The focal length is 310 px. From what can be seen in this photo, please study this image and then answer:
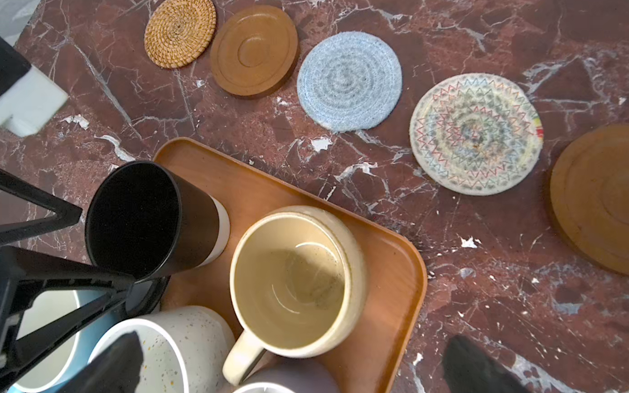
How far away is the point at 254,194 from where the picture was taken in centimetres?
31.9

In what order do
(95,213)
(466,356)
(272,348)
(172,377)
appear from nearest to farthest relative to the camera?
(466,356), (272,348), (95,213), (172,377)

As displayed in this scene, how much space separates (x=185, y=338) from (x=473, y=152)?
0.28 meters

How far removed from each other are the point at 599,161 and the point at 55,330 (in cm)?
39.0

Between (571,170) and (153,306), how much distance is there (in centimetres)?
39.0

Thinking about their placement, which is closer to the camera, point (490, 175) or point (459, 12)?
point (490, 175)

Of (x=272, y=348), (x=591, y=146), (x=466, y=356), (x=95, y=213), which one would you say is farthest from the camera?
(x=591, y=146)

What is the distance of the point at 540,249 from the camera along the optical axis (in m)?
0.27

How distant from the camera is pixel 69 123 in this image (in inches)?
15.42

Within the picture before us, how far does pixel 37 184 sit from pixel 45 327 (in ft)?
1.11

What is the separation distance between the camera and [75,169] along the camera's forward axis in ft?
1.23

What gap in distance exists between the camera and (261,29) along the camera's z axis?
1.128 ft

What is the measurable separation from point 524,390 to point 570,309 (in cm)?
23.6

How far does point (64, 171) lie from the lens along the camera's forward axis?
37.9 cm

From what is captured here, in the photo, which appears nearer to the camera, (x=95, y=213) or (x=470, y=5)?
(x=95, y=213)

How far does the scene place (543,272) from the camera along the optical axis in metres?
0.27

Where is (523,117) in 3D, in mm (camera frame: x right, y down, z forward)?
(179, -66, 279)

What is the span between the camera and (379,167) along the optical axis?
0.993 feet

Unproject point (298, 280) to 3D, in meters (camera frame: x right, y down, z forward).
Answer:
(-0.017, 0.072, 0.292)

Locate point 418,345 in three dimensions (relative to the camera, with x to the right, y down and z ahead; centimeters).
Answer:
(8.4, 11.4, 27.3)

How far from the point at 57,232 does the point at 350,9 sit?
439 mm

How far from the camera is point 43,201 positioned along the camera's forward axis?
0.21 meters

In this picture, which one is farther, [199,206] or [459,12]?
[459,12]
